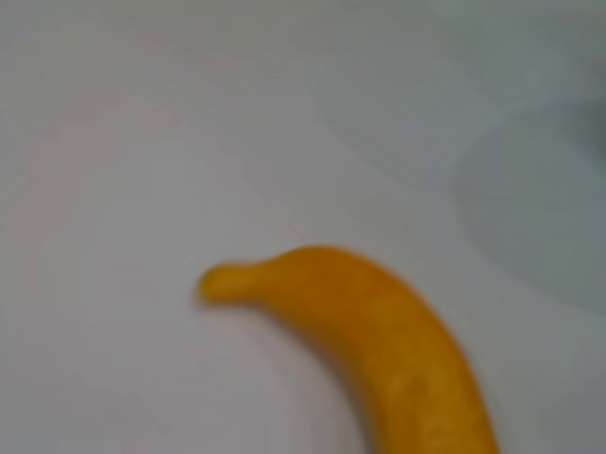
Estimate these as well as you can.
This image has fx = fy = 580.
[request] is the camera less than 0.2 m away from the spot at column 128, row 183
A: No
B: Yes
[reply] A
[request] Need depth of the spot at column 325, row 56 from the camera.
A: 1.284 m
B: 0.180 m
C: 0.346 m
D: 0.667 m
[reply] C
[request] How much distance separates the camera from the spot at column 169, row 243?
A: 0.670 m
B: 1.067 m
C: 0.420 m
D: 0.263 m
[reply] D
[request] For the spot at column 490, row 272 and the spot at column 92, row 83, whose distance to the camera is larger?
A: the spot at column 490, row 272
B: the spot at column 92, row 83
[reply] B
